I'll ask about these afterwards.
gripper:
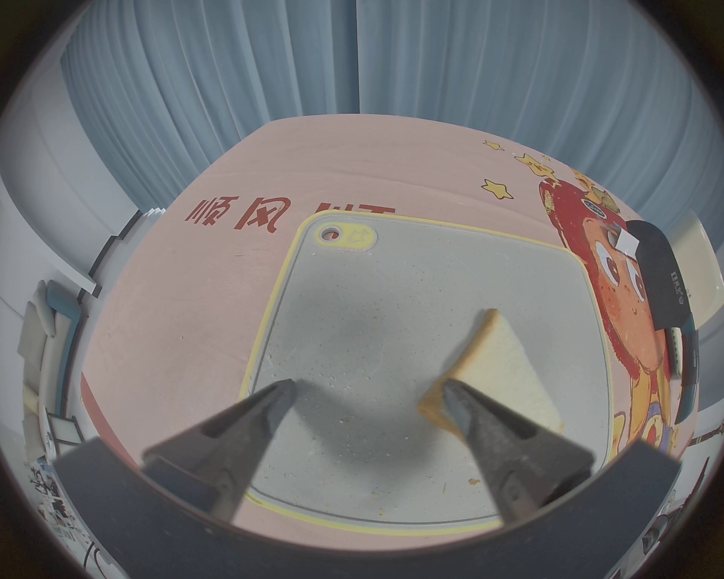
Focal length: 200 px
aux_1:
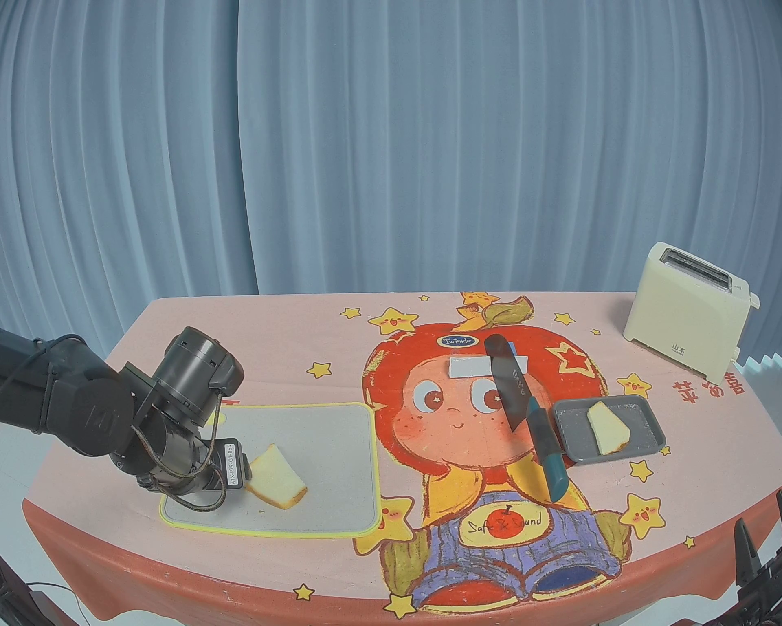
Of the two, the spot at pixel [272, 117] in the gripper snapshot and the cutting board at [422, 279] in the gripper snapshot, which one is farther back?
spot at pixel [272, 117] in the gripper snapshot
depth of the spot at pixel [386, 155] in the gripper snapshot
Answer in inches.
8
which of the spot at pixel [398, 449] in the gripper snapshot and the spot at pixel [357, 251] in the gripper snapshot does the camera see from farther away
spot at pixel [357, 251] in the gripper snapshot
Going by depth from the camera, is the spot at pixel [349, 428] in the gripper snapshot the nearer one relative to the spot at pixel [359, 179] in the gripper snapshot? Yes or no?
yes
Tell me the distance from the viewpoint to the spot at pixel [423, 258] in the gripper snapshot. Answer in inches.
5
